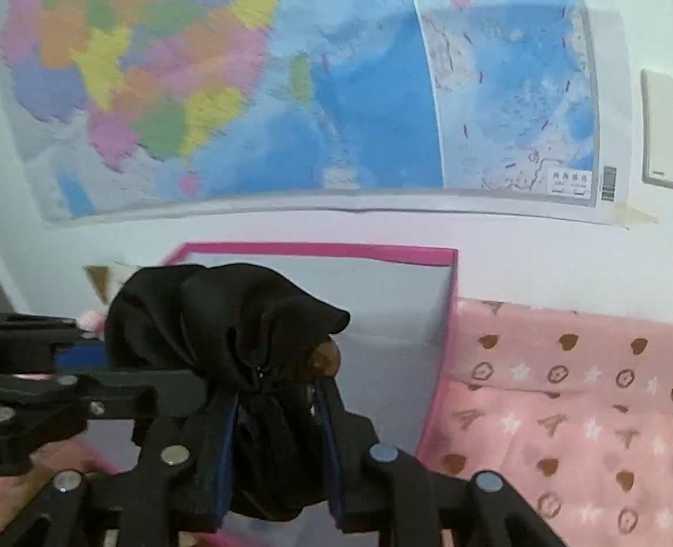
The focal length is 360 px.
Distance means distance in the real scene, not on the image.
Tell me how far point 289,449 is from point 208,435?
32 mm

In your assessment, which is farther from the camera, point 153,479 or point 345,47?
point 345,47

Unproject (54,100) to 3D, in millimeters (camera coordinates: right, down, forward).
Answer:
(-422, -288, 381)

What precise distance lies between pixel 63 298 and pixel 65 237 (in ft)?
0.959

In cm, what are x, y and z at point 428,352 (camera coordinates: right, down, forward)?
(8.8, 7.2, 32.4)

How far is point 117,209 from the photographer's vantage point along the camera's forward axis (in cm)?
45.5

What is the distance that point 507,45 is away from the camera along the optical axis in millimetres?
196

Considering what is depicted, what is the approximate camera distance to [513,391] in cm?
27.5

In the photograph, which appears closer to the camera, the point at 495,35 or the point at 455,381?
the point at 495,35

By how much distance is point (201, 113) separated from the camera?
0.316 metres

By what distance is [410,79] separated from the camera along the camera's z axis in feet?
0.775

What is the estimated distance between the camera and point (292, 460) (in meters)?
0.100

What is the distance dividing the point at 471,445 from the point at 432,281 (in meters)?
0.134

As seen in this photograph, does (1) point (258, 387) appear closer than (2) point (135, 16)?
Yes

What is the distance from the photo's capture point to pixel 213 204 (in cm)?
37.9

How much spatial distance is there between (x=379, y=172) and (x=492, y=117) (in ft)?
0.347

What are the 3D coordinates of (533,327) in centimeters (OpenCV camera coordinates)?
(17.6, 4.4, 28.0)

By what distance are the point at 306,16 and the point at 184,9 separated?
0.131 m

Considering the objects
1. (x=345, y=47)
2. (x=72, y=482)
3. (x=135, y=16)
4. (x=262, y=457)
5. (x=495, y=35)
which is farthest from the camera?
(x=135, y=16)

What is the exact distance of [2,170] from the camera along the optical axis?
57.1cm

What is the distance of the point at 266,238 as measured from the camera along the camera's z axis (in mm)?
378

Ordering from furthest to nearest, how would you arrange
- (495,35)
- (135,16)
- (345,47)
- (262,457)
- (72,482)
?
(135,16)
(345,47)
(495,35)
(262,457)
(72,482)

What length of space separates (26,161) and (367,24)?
708mm
